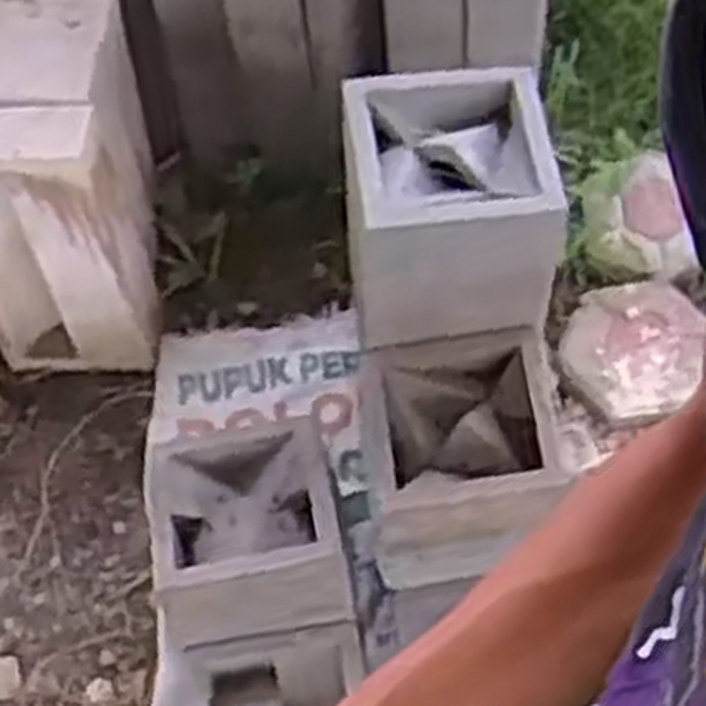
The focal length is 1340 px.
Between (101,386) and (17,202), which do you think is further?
(101,386)

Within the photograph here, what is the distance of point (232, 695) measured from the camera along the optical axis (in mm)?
1553

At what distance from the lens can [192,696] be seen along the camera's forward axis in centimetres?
154.7

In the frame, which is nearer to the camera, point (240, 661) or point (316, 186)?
point (240, 661)

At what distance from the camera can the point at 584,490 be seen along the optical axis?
0.53 m

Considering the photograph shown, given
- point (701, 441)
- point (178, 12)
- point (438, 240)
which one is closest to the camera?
point (701, 441)

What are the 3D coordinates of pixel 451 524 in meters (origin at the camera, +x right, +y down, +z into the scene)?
(0.103, 0.179, 1.386)

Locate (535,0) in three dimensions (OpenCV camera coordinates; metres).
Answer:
(0.222, -0.427, 1.629)

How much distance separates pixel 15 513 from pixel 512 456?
686mm

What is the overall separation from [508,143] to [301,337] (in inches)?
20.30

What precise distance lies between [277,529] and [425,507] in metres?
0.21

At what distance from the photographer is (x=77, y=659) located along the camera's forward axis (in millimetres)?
1608

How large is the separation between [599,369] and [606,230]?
0.20 meters

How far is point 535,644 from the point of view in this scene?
53.6 cm

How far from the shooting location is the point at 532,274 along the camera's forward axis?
54.55 inches

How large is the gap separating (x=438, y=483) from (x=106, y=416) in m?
0.59

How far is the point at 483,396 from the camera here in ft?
4.72

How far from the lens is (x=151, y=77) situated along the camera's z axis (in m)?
1.77

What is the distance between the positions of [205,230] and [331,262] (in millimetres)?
199

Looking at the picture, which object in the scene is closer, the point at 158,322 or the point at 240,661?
the point at 240,661

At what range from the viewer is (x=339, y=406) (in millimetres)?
1743

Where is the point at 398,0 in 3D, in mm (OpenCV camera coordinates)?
(56, -430, 1651)

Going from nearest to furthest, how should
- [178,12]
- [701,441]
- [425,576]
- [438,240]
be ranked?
1. [701,441]
2. [438,240]
3. [425,576]
4. [178,12]
